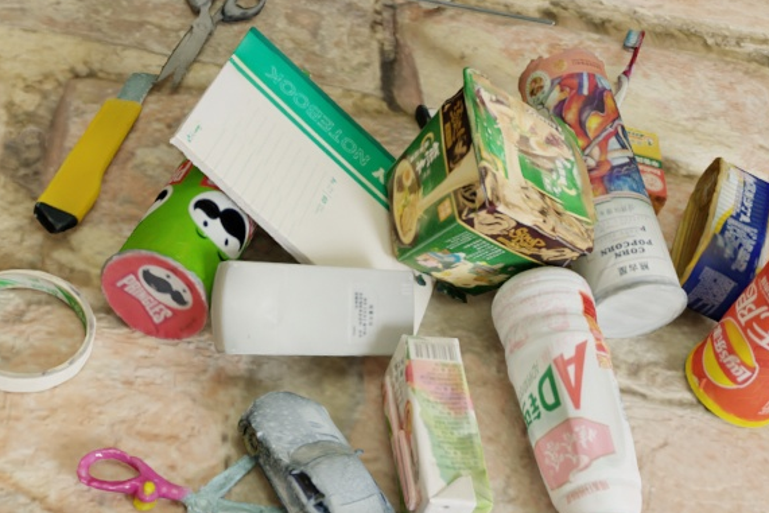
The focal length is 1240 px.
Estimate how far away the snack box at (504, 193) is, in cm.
84.3
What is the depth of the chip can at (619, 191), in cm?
90.5
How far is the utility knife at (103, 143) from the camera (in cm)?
87.4
